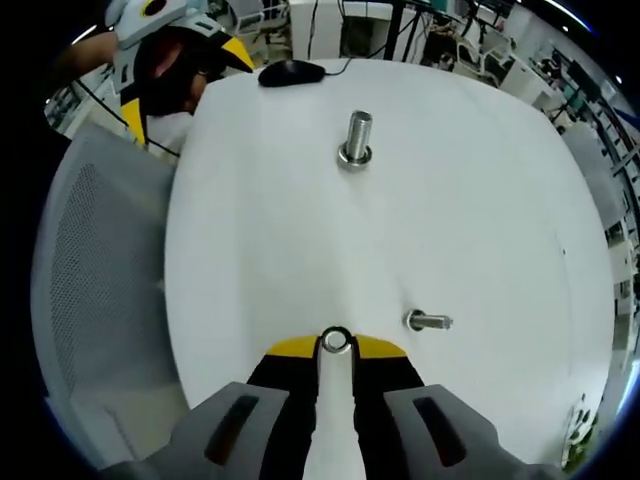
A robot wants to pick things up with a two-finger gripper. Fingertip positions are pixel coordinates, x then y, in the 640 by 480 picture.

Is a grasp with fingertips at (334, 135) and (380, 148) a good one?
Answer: Yes

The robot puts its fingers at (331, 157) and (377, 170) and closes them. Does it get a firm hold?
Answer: No

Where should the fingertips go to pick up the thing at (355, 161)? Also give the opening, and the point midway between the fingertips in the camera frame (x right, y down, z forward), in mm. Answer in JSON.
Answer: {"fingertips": [[336, 138], [379, 146]], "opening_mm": 41, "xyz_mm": [28, -96, 181]}

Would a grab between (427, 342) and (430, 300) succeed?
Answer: Yes

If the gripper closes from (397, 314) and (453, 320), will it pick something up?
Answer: Yes

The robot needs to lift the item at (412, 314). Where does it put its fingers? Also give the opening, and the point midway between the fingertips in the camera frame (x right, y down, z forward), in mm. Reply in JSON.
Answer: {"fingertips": [[426, 341], [431, 302]], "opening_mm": 30, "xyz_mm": [76, 58, 139]}

